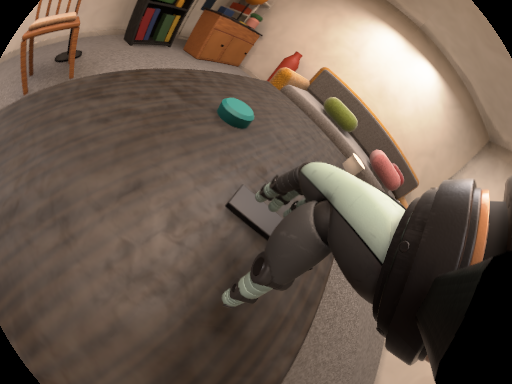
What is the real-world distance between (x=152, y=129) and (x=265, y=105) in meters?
0.463

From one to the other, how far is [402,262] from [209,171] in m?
0.271

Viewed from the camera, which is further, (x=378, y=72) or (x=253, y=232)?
(x=378, y=72)

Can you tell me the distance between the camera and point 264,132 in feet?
1.502

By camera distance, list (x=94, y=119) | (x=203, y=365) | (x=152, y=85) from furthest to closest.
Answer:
(x=152, y=85) > (x=94, y=119) > (x=203, y=365)

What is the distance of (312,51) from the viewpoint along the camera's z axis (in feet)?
6.474

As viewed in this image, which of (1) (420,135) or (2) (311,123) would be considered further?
(1) (420,135)

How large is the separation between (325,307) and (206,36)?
310.5 centimetres

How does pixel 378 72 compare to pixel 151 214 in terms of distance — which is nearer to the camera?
pixel 151 214

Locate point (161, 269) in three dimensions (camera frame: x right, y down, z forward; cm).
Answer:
(-10.2, 8.4, 15.6)

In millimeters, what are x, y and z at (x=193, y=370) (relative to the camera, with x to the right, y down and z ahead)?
(-66, 187, 104)

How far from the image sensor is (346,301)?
980 mm

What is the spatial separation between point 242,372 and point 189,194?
246 millimetres

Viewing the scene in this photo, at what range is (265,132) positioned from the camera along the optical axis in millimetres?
461

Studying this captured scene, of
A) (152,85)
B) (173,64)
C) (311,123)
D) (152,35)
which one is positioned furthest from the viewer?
(152,35)

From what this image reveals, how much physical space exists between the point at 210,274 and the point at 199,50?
2.690 m

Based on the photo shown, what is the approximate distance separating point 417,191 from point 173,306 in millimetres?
3332

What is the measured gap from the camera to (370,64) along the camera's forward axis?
1.643 m

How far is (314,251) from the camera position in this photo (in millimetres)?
72

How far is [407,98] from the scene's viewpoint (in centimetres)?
156.7

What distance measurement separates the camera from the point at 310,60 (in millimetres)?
2067

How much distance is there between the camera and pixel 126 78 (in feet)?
0.880

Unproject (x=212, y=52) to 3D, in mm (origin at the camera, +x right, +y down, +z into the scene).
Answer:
(-634, -2033, 1909)
